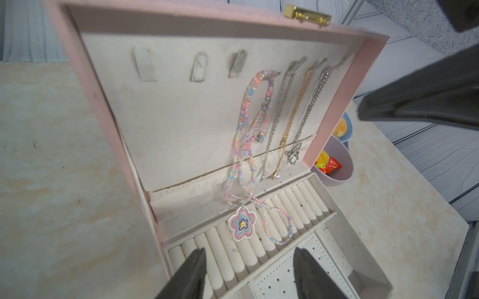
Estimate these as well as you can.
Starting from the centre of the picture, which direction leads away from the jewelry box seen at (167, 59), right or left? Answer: right
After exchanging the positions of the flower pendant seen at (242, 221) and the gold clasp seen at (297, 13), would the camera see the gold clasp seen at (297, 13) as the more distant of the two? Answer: yes
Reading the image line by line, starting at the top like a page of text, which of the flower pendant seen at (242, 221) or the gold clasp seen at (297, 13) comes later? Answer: the flower pendant
